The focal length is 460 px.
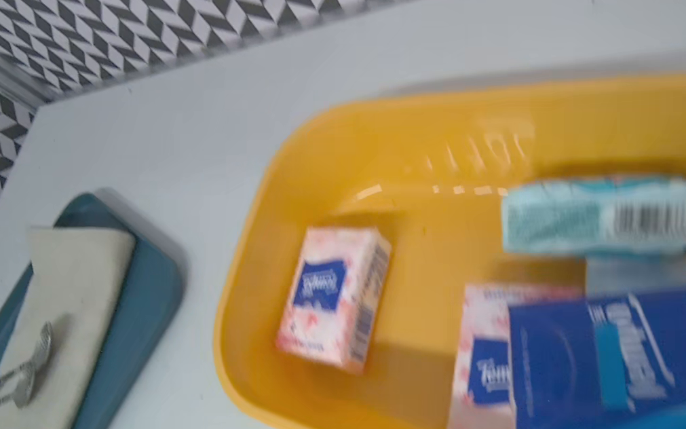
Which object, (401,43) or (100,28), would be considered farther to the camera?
(100,28)

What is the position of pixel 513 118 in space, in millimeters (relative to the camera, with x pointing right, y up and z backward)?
(81, 41, -226)

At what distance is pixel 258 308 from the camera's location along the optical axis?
253 millimetres

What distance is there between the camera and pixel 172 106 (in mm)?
467

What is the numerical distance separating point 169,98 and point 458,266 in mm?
354

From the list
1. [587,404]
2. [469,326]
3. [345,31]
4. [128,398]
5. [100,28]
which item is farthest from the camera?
[100,28]

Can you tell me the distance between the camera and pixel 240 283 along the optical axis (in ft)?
0.808

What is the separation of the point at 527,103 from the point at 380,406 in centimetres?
15.7

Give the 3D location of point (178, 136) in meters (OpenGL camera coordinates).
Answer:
(-0.158, 0.068, -0.444)

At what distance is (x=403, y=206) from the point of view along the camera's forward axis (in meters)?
0.287

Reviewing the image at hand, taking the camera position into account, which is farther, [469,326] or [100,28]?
[100,28]

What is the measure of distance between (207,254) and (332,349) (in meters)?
0.169

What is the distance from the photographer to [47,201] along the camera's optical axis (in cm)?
52.8

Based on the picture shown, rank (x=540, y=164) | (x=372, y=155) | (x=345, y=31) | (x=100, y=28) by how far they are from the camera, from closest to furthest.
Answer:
1. (x=540, y=164)
2. (x=372, y=155)
3. (x=345, y=31)
4. (x=100, y=28)

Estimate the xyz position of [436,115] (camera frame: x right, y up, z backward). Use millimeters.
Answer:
(48, 46, -241)

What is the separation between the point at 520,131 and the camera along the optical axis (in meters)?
0.230

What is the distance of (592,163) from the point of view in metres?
0.228

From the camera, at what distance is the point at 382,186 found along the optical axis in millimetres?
297

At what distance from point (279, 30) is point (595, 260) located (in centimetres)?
35.7

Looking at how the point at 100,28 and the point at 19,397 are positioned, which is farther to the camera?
the point at 100,28

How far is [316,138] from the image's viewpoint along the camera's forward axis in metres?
0.266

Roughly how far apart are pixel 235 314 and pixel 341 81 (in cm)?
20.7

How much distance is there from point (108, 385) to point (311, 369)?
0.639ft
